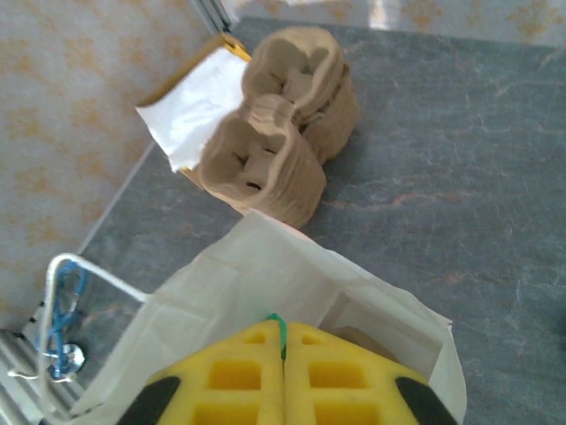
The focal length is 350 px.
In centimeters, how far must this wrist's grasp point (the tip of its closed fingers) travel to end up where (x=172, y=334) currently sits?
13.6

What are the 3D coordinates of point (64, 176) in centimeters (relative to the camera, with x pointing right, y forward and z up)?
(-39.1, 60.3, 5.8)

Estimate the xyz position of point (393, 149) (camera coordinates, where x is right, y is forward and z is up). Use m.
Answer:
(0.146, 0.470, 0.082)

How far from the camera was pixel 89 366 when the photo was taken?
19.56 inches

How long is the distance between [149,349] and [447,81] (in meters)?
0.495

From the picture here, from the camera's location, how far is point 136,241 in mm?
561

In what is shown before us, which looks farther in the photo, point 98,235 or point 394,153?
point 98,235

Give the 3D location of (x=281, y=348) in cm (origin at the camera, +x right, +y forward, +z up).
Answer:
(-0.1, 7.5, -3.0)

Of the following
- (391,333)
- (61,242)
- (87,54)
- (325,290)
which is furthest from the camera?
(61,242)

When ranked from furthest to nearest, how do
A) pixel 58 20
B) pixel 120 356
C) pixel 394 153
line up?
pixel 58 20
pixel 394 153
pixel 120 356

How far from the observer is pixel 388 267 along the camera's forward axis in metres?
0.410

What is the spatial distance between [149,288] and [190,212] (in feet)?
0.419

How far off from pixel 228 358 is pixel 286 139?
0.296 metres

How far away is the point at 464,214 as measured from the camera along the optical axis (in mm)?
405

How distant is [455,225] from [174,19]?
0.631 metres

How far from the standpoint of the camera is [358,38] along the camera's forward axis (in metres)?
0.574

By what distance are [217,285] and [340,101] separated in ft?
0.884

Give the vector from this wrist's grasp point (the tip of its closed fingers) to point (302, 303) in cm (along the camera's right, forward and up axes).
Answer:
(1.4, 22.0, -5.0)

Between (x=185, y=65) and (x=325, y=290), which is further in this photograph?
(x=185, y=65)

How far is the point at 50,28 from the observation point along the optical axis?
1.688 ft

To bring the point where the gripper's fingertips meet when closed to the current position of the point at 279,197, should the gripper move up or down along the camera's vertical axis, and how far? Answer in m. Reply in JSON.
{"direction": "up", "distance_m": 0.048}

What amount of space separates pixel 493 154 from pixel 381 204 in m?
0.147

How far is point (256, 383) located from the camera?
0.228 ft

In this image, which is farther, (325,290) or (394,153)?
(394,153)

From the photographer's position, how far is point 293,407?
0.183ft

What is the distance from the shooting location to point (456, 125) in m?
0.454

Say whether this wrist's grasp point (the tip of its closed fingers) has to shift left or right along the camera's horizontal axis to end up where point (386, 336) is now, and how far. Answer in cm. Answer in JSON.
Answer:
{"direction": "right", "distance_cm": 10.9}
